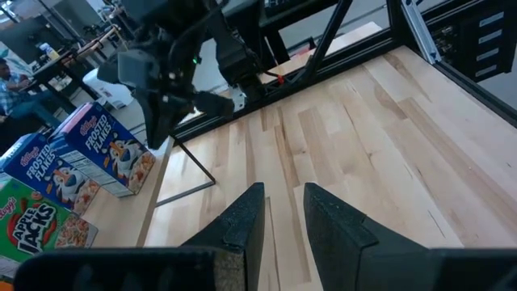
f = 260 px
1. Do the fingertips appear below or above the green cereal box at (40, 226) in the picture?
above
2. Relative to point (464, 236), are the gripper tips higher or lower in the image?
higher
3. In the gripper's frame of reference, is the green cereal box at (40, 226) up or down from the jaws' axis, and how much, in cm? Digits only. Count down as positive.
+12.9
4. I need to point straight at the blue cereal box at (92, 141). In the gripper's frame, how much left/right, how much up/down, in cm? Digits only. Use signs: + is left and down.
(+22.7, +5.1)
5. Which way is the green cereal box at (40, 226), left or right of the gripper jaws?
left
